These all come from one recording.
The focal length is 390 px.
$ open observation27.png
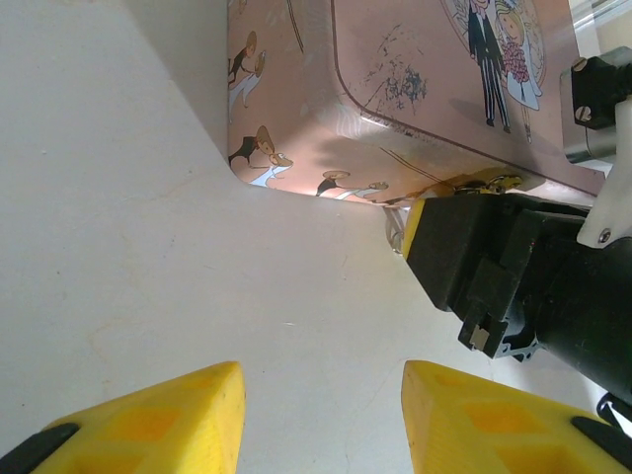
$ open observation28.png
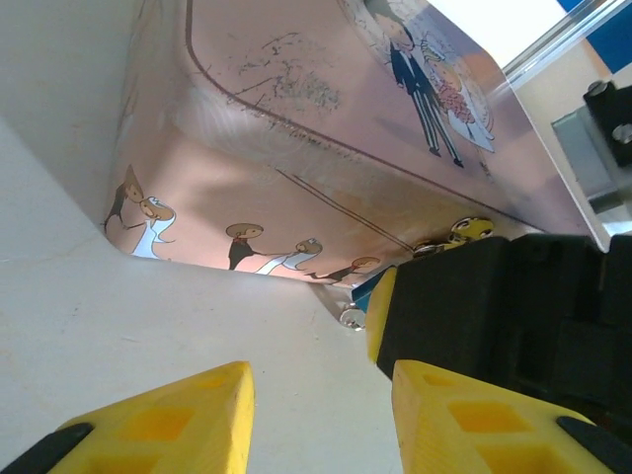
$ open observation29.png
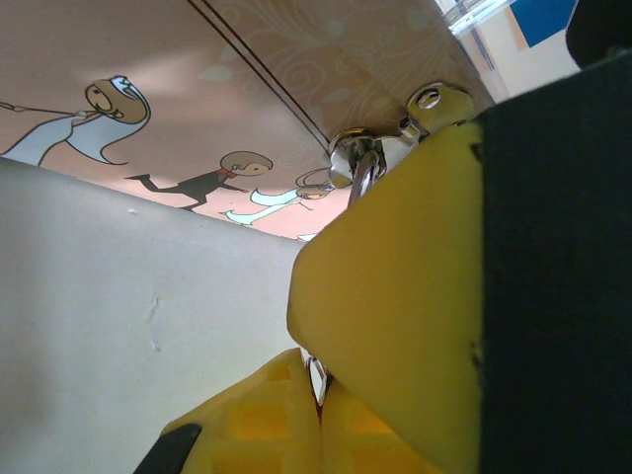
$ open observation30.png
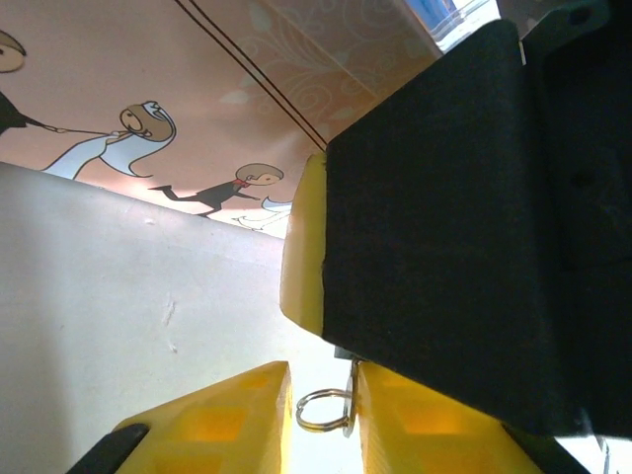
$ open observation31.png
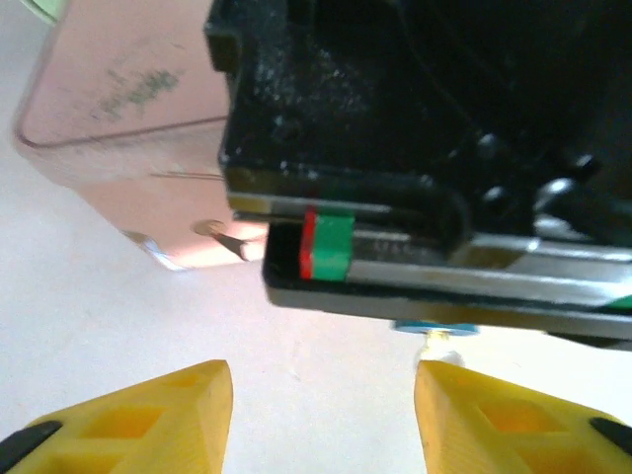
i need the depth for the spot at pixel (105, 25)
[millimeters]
The depth is 129 mm.
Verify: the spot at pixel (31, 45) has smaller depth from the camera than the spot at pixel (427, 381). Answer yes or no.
no
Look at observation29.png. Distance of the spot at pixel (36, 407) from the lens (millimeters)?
74 mm from the camera.
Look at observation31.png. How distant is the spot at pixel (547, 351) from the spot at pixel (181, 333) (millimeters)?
I get 147 mm.
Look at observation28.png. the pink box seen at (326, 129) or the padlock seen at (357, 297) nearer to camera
That would be the pink box.
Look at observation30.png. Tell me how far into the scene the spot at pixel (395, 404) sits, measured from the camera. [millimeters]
Roughly 69 mm from the viewpoint.
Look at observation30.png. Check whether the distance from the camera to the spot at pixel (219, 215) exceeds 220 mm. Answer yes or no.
no
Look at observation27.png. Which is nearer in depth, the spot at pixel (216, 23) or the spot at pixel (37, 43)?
the spot at pixel (37, 43)
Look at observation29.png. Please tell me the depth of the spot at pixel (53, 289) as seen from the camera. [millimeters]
Close to 83 mm.
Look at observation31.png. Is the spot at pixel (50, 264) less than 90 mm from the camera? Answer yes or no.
no
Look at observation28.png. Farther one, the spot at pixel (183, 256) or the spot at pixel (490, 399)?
The spot at pixel (183, 256) sits farther back.
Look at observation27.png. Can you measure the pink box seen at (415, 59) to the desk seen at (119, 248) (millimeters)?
I'd say 137 mm.
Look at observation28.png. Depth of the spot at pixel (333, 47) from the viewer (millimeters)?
The spot at pixel (333, 47) sits about 140 mm away.
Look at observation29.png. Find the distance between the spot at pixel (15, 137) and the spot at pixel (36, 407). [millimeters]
Somewhere around 52 mm.
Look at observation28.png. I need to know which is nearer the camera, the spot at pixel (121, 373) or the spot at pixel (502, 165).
The spot at pixel (121, 373) is the nearer one.
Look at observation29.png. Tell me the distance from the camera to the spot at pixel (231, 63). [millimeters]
Its depth is about 63 mm.
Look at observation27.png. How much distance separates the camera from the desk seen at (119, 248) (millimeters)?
I'd estimate 154 mm.
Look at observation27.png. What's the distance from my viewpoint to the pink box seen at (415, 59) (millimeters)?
Maybe 149 mm.
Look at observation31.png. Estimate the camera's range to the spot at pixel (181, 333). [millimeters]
Depth: 166 mm.
